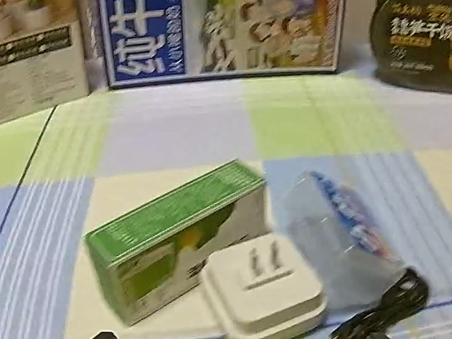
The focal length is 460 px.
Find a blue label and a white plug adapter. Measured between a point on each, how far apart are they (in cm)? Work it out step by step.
Blue label: at (337, 231), depth ~ 26.2 cm
White plug adapter: at (265, 298), depth ~ 25.4 cm
Offset across the image ~ 5.6 cm
Depth offset = 26.2 - 25.4 = 0.8 cm
Distance = sqrt(offset across the image**2 + depth offset**2) = sqrt(5.6**2 + 0.8**2) = 5.7 cm
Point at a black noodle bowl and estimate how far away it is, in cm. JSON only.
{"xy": [450, 38], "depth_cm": 48.1}
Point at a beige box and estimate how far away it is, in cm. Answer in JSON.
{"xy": [17, 26], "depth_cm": 39.6}
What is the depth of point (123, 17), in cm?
44.4
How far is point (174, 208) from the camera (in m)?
0.265
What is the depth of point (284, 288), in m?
0.259
